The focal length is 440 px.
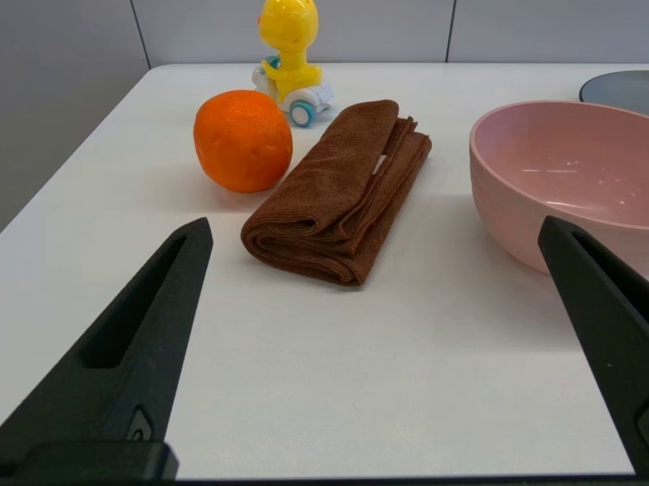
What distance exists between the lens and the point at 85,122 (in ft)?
2.210

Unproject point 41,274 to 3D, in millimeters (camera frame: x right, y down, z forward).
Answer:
(-185, 21, 295)

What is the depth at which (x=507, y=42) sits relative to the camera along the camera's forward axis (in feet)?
1.847

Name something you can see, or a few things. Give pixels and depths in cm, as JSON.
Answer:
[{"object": "yellow duck", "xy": [292, 58], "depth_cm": 42.1}, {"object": "folded brown cloth", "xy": [339, 192], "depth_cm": 29.6}]

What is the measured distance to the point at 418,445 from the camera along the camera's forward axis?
198mm

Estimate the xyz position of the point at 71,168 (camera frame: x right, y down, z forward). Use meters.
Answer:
(-0.223, -0.066, 0.397)

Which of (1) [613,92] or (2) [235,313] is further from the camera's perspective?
(1) [613,92]

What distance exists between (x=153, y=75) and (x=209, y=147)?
317 mm

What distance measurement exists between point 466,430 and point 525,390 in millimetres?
40

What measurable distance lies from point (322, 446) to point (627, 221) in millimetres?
253

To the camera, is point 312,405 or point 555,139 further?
point 555,139

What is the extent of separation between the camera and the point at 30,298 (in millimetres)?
279

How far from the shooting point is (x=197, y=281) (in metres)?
0.108

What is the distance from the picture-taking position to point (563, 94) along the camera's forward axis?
49.5 centimetres

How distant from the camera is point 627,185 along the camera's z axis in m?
0.293

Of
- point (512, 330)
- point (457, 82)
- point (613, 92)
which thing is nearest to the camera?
point (512, 330)

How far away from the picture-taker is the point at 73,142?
0.697 m

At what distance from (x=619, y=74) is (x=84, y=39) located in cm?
66.5
